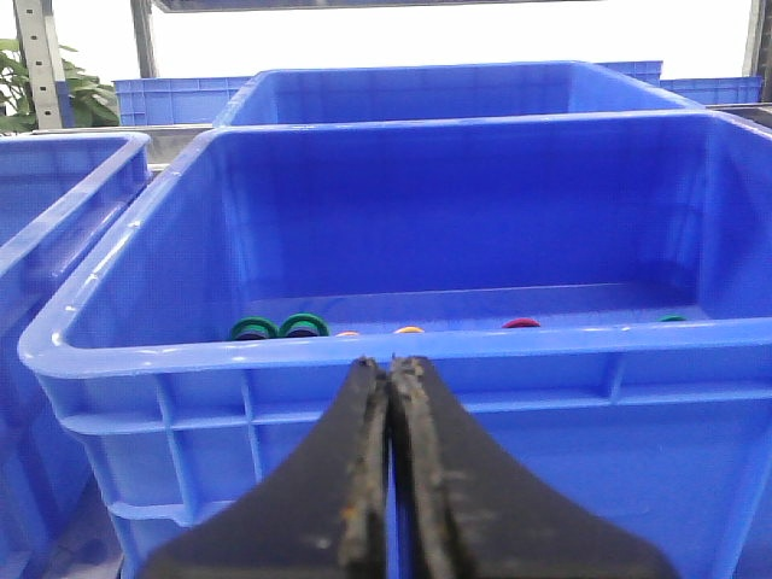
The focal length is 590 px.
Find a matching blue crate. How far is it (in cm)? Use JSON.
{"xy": [344, 95], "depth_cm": 75.0}
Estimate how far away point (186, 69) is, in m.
1.848
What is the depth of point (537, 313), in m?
0.517
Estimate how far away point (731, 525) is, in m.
0.256
